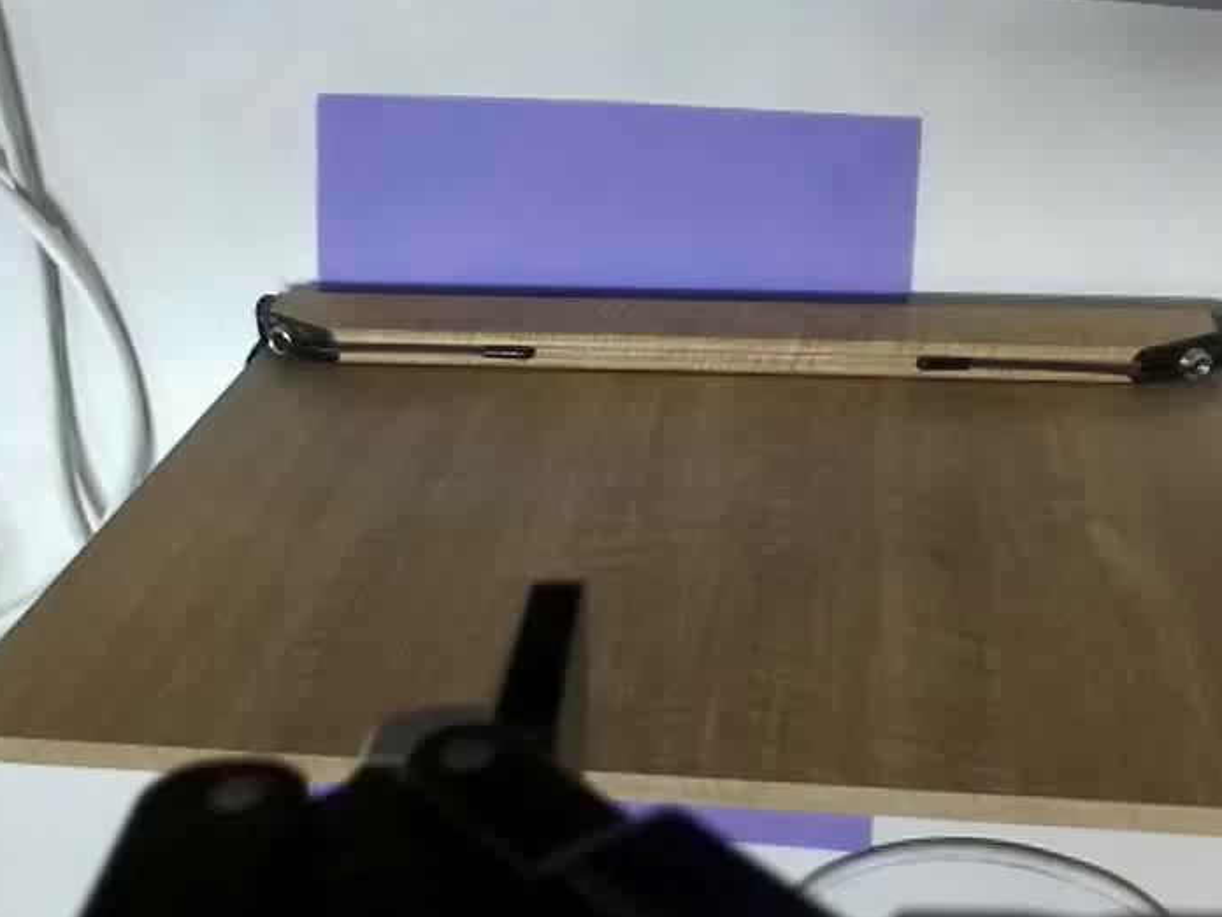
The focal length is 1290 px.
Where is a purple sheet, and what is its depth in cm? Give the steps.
Pixel: (485, 194)
Edge pixels: (318, 191), (915, 201)
Apparent size = √((915 - 318)² + (201 - 191)²) = 597 px
Real size ≈ 25.7 cm
Distance from the camera = focal length · real size / apparent size = 1290 · 25.7 / 597 = 55.5 cm
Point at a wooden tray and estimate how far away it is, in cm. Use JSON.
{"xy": [945, 580], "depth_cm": 39.6}
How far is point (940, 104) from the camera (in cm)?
53.3
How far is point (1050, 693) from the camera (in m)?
0.352
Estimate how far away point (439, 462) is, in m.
0.465
